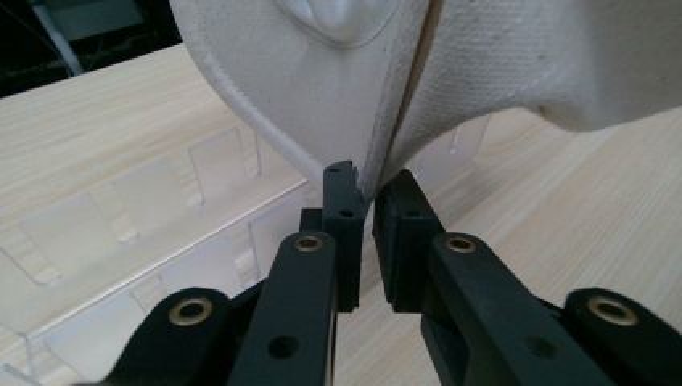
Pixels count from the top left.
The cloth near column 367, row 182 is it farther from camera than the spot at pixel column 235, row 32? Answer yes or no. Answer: No
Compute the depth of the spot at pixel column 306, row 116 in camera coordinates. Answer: 143 millimeters
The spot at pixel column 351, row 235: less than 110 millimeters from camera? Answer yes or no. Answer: Yes
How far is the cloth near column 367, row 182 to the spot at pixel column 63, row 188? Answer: 270 millimeters
